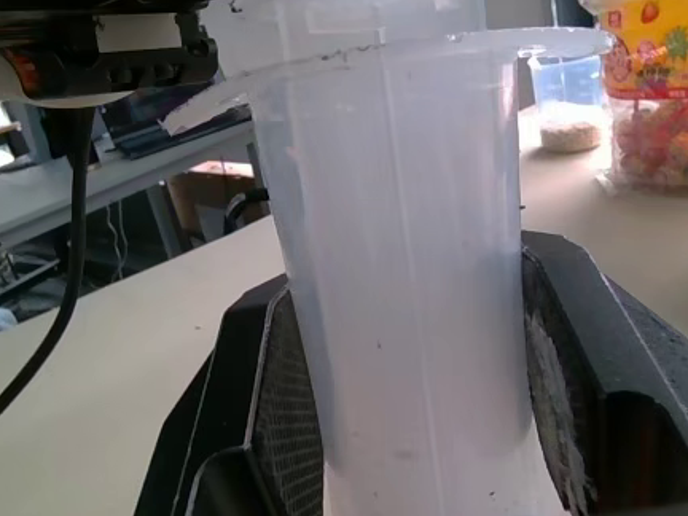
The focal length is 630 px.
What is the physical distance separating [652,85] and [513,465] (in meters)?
0.452

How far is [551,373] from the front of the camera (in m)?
0.073

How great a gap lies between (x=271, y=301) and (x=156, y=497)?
0.031 metres

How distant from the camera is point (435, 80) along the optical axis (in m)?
0.070

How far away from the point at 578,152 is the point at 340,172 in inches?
24.65

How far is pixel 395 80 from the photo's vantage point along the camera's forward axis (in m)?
0.069

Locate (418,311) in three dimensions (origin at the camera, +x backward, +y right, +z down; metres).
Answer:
(-0.079, 0.009, 0.007)

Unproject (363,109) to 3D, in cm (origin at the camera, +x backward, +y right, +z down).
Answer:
(-7.0, 0.2, -1.7)

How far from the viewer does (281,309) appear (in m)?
0.086

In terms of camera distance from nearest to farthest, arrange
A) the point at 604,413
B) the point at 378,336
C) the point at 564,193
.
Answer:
the point at 604,413 → the point at 378,336 → the point at 564,193

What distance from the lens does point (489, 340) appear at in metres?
0.082

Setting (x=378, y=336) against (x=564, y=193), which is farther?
(x=564, y=193)

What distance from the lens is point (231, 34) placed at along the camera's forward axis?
75mm

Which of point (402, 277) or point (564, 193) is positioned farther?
point (564, 193)

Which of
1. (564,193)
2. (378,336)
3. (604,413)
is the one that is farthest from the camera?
(564,193)

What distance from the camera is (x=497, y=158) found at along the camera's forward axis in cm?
7.6

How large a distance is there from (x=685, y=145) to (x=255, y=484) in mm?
489

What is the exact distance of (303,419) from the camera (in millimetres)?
85

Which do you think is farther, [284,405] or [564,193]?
[564,193]

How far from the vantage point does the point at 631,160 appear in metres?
0.507

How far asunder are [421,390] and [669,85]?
454 millimetres

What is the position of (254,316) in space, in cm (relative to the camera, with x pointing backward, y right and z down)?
(-8.2, -1.2, 0.8)
